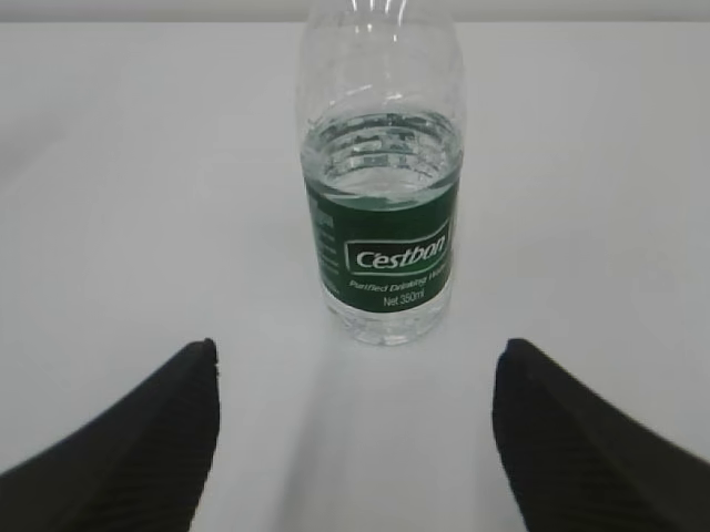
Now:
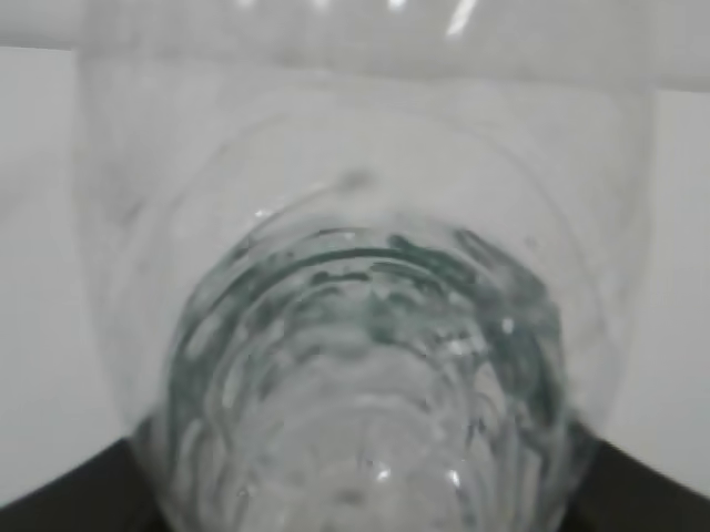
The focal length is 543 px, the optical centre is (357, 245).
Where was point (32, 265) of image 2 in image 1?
[69, 191]
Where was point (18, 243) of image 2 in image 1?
[51, 176]
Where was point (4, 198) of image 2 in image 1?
[29, 144]
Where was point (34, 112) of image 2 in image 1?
[36, 74]
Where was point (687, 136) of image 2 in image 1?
[599, 57]
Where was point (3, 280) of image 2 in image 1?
[47, 204]
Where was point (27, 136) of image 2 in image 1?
[35, 94]
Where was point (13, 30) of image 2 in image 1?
[0, 4]
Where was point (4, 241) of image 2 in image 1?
[39, 175]
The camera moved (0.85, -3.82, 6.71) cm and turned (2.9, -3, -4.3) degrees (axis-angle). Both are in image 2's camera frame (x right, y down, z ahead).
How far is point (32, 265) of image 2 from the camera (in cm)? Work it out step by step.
Same point in image 1: (69, 191)
Lens distortion: small
Without the rotation = (69, 191) rotated by (-2.9, 3, 4.3) degrees = (109, 200)
Parallax in x = 109 - 32 = 77 px
Pixels from centre = 109 - 357 = -248 px
Depth = (focal length * move right - pixels from centre * move ahead) / parallax = (543 * 0.85 - (-248) * 6.71) / 77 = (461.55 - (-1664.08)) / 77 = 2125.63 / 77 = 27.6 cm
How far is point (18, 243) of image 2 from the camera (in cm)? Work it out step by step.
Same point in image 1: (51, 176)
Lens distortion: small
Without the rotation = (51, 176) rotated by (-2.9, 3, 4.3) degrees = (94, 184)
Parallax in x = 94 - 18 = 76 px
Pixels from centre = 94 - 357 = -263 px
Depth = (focal length * move right - pixels from centre * move ahead) / parallax = (543 * 0.85 - (-263) * 6.71) / 76 = (461.55 - (-1764.73)) / 76 = 2226.28 / 76 = 29.3 cm
